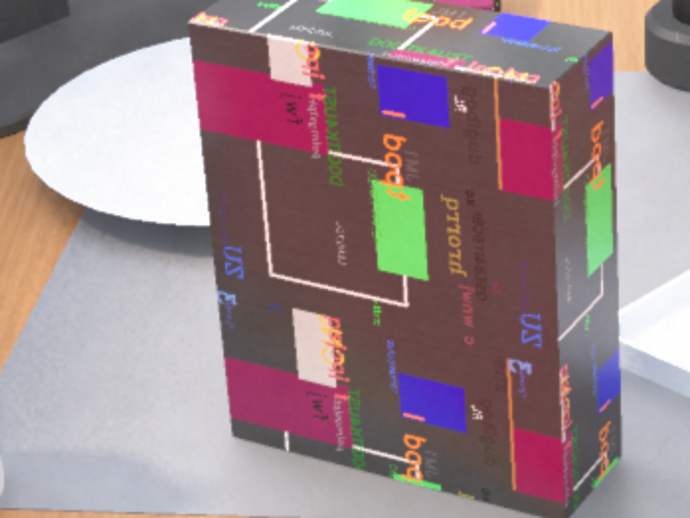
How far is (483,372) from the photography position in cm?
113.3

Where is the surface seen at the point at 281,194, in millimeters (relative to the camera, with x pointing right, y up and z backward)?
(-27, 27, -1146)

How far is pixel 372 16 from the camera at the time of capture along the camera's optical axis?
1.120 m

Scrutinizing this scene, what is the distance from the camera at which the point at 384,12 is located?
112.2cm

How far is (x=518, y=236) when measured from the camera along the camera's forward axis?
109.0 centimetres

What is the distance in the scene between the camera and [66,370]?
50.84 inches

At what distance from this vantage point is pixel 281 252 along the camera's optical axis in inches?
45.69

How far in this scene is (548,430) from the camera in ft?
3.704

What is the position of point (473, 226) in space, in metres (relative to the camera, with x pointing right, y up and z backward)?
(0.053, 0.013, -1.100)

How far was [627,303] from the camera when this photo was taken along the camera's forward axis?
1310 mm

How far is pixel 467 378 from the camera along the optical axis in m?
1.139
